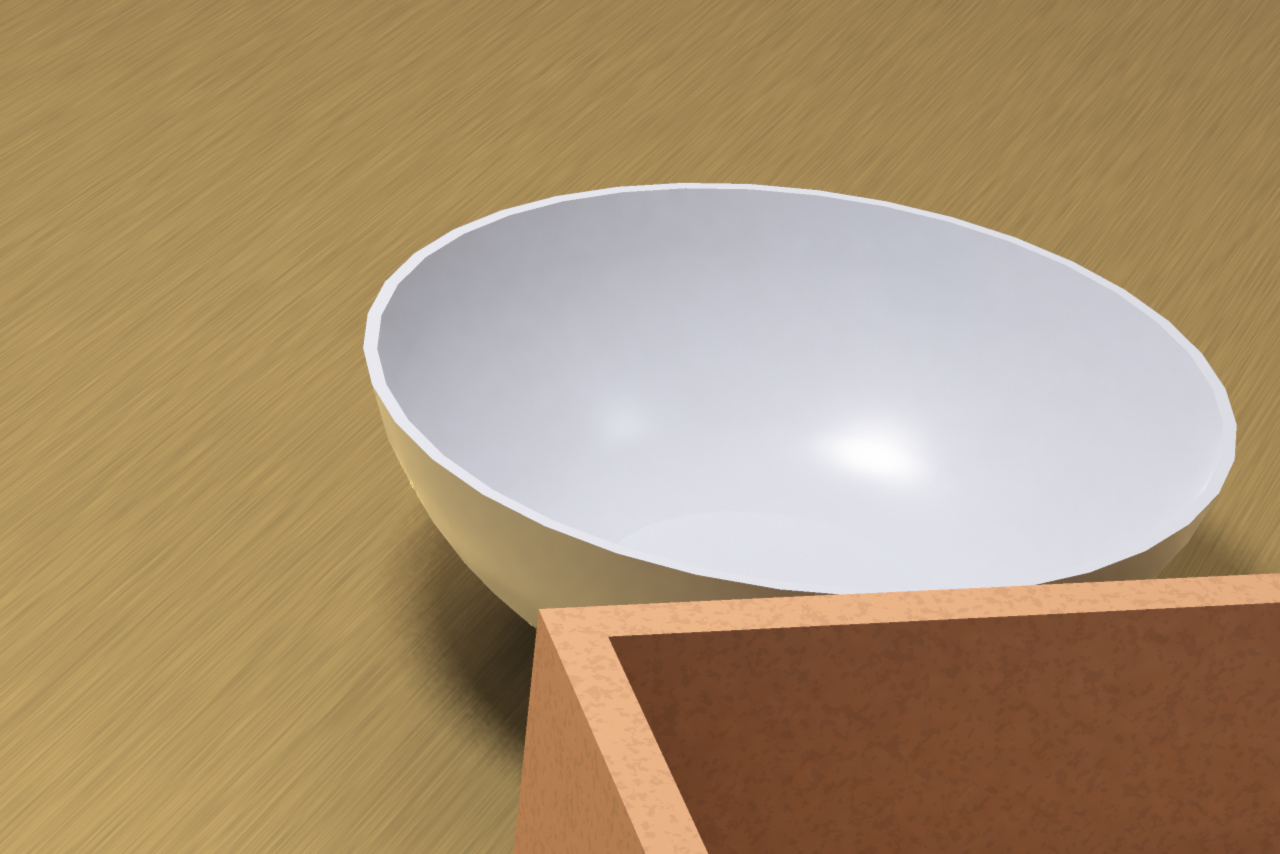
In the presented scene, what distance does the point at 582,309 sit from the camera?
2.885 feet

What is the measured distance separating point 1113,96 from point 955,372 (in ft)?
0.898

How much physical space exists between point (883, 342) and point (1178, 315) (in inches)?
5.53

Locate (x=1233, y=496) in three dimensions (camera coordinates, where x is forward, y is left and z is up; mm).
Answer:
(912, -147, -17)

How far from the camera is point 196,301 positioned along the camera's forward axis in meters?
0.949

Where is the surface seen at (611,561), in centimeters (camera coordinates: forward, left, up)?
(73.3, 0.6, -2.7)

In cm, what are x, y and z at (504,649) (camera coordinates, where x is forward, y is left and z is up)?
(81.5, 3.0, -4.9)

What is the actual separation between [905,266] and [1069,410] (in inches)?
2.24

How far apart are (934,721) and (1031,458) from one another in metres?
0.168

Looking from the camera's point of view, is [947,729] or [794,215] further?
[794,215]

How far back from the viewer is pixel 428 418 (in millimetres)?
829

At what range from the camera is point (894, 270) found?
0.891m

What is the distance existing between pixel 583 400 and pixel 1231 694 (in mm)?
207

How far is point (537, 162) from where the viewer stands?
1.046 metres

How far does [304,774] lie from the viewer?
0.764m

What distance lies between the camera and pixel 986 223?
1.041m

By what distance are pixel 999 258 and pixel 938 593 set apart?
191mm

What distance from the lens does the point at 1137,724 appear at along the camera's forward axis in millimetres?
723

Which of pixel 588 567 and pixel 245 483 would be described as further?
pixel 245 483

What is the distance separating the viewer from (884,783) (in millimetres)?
714
